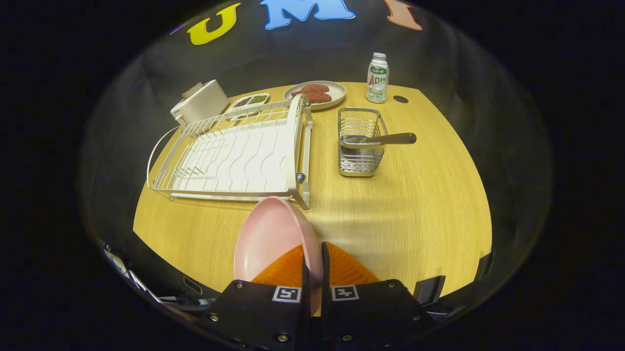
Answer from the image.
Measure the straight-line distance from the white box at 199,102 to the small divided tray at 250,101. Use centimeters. Best guess: 20 cm.
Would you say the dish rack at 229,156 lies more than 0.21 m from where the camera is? Yes.
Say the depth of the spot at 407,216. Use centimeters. Roughly 23 cm.
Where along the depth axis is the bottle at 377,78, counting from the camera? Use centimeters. Depth: 32 cm.
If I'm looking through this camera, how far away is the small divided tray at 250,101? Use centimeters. I'd say 49 cm.
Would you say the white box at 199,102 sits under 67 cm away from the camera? Yes.
